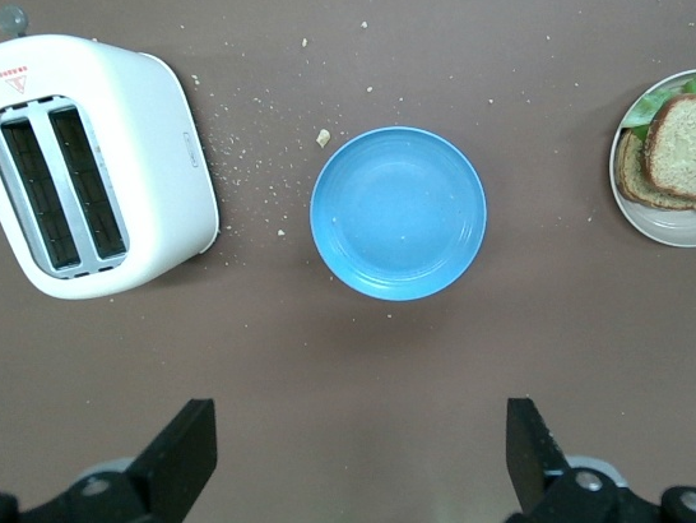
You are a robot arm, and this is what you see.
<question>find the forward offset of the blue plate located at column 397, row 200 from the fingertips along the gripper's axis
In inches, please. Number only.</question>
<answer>16.2</answer>
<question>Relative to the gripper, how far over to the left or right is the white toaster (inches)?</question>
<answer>left 9.9</answer>
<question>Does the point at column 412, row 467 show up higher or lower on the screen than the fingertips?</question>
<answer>lower</answer>
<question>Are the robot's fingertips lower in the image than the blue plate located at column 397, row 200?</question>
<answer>yes</answer>
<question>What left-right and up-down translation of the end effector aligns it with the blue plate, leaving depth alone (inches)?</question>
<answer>right 0.5, up 2.0</answer>
